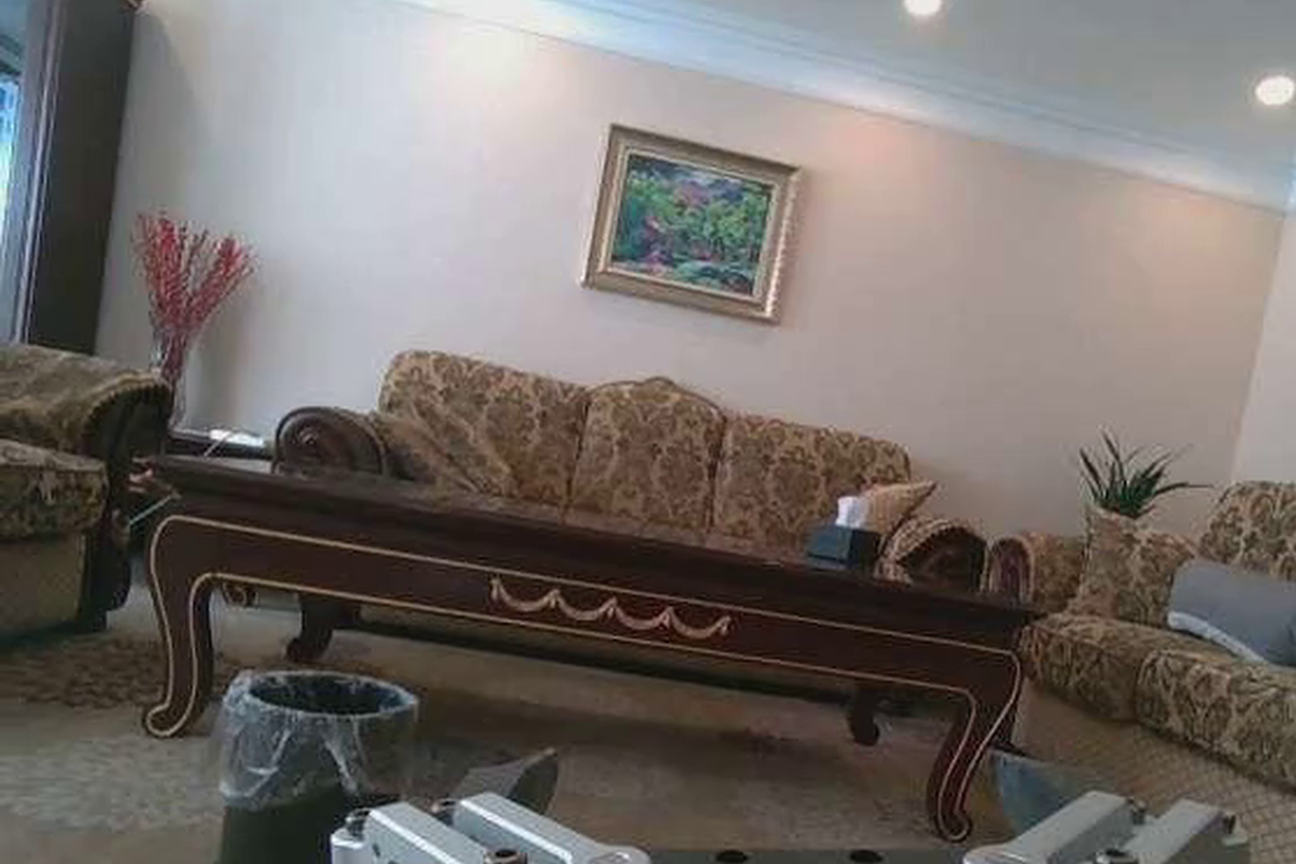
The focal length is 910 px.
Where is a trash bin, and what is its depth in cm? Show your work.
Pixel: (312, 742)
Opposite edges: (220, 791), (397, 794)
Apparent size = sqrt((397 - 220)^2 + (794 - 791)^2) = 177 px
True size ≈ 21.3 cm
Distance = focal length * true size / apparent size = 910 * 21.3 / 177 = 109.5 cm
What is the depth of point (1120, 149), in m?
3.914
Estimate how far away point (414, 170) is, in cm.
355.8
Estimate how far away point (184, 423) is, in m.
3.483
